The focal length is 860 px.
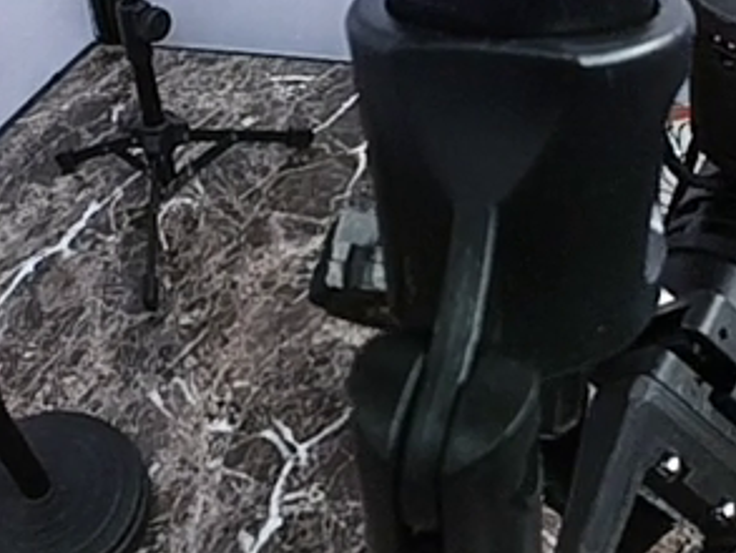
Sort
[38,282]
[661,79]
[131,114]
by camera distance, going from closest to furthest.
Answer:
1. [661,79]
2. [38,282]
3. [131,114]

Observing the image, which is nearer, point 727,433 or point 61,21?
point 727,433

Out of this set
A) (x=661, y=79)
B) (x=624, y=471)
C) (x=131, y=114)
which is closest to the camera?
(x=661, y=79)

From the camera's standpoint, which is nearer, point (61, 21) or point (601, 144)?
point (601, 144)

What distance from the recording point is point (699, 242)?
240 millimetres

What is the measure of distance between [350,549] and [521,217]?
0.339m

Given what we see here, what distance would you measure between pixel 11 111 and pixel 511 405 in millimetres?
763

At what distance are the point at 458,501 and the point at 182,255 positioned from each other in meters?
0.493

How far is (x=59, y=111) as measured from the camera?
0.726 m

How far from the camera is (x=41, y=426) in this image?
0.447 meters

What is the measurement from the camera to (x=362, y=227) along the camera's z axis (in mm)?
218

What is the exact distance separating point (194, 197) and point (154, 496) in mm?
253

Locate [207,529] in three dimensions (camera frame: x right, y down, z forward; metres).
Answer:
(-0.081, 0.126, 0.414)

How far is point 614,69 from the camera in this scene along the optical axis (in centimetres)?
8.6

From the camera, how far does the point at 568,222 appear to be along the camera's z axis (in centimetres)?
9.5

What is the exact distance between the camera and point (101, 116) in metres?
0.712

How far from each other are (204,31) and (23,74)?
0.204 metres

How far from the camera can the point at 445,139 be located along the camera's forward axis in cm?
9.4

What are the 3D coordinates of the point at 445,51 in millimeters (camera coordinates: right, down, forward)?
(8, -24, 89)

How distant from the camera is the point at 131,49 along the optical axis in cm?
52.2

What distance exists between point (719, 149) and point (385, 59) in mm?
171

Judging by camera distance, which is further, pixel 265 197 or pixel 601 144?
pixel 265 197

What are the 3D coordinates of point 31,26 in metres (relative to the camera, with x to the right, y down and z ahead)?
(-0.320, -0.233, 0.751)
